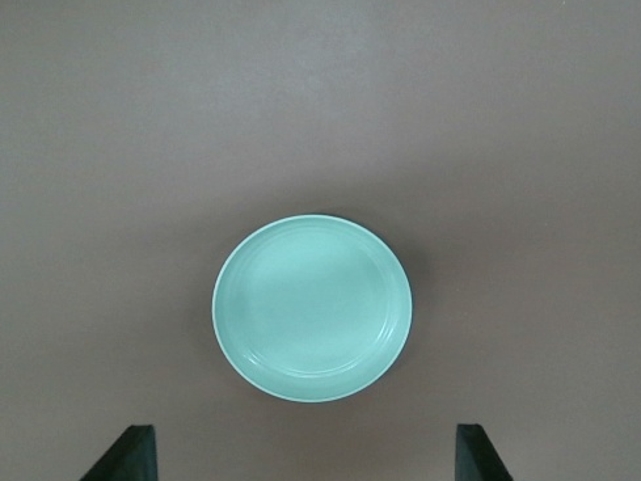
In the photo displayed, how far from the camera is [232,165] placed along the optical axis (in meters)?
0.497

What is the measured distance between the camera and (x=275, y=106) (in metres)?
0.486

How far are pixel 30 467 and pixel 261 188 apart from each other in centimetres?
40.4

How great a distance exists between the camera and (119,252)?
514mm

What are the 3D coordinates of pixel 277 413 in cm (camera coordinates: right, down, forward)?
(-4.7, 19.0, 55.9)

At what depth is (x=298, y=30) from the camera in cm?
47.1

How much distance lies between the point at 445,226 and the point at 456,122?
104 mm

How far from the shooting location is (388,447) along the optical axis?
571mm

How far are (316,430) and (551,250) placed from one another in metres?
0.321

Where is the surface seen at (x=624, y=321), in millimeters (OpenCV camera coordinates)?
(336, 90, 544)

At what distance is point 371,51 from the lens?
1.562 ft

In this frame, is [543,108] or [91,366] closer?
[543,108]

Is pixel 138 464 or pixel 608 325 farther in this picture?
pixel 608 325

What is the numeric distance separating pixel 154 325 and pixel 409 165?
309 mm

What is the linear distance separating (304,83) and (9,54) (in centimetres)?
26.9

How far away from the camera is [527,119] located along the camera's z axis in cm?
49.3

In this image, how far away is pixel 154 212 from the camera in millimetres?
506

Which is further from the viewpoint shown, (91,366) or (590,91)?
(91,366)

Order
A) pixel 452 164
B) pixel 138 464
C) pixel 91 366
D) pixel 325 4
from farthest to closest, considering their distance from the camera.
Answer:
pixel 91 366
pixel 452 164
pixel 325 4
pixel 138 464

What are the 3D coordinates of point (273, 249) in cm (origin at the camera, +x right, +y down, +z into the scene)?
(-4.6, 0.9, 50.8)

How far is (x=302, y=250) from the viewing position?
510 mm

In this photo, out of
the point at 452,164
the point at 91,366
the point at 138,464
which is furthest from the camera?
the point at 91,366

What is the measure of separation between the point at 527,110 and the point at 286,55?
24.0 centimetres
